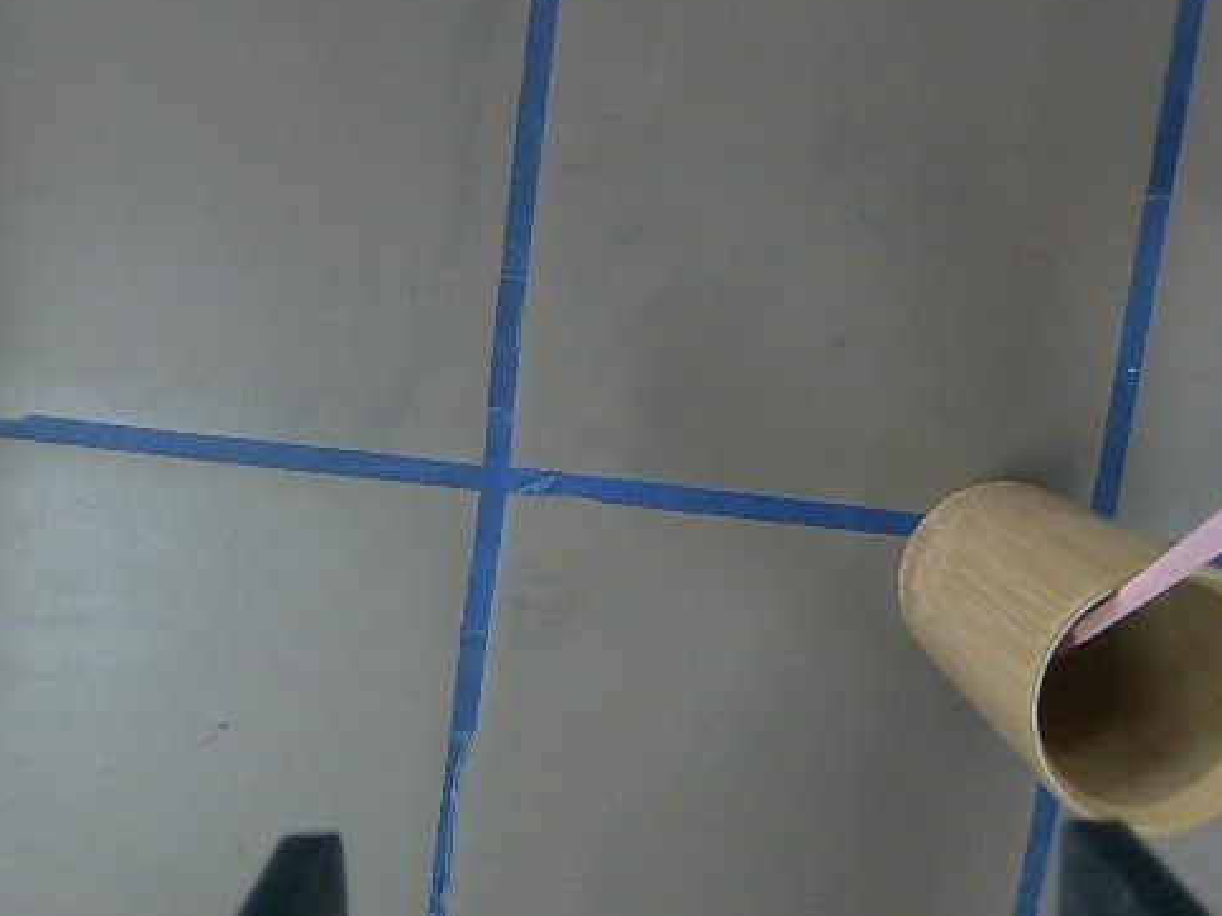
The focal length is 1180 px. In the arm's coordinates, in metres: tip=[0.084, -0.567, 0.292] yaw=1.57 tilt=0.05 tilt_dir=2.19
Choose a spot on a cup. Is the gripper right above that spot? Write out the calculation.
Cup: pixel (1149, 724)
Spot straight below the gripper: (609, 517)
Gap right in the image ≈ 0.176 m
Gap up in the image ≈ -0.065 m
Image right, in the arm's axes = (cos(yaw), sin(yaw)) = (cos(1.57), sin(1.57)) = (0.001, 1.000)
Image up, in the arm's axes = (-sin(yaw), cos(yaw)) = (-1.000, 0.001)
Move = gap right · image right + gap up · image up = 0.176 · (0.001, 1.000) + (-0.065) · (-1.000, 0.001) = (0.065, 0.176) m
Goal = tip + move = (0.084, -0.567) + (0.065, 0.176) = (0.149, -0.391) m
Length of the move = √(0.065² + 0.176²) = 0.188 m
Lined up (within 0.02 m)? 0.188 ≥ 0.02, so no
